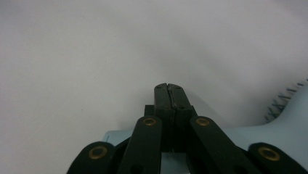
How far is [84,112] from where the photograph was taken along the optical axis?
0.12 metres

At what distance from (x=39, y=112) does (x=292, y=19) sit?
0.696 feet

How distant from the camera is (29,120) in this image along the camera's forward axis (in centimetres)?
12.1

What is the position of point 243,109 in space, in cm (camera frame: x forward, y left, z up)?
(11.5, -6.5, -1.7)

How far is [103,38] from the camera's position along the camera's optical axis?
0.427ft

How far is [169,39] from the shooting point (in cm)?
12.7

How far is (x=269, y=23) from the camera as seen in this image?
0.13 meters

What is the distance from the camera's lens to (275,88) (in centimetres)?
11.6

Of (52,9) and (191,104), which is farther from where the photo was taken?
(52,9)

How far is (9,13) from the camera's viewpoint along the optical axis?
0.14m

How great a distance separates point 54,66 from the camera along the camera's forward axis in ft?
0.42

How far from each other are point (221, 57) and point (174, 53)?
3.7 centimetres

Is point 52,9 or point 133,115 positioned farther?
point 52,9

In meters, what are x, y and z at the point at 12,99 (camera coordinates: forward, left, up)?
(0.124, 0.112, -0.010)

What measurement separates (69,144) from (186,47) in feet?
0.38

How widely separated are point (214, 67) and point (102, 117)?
93mm
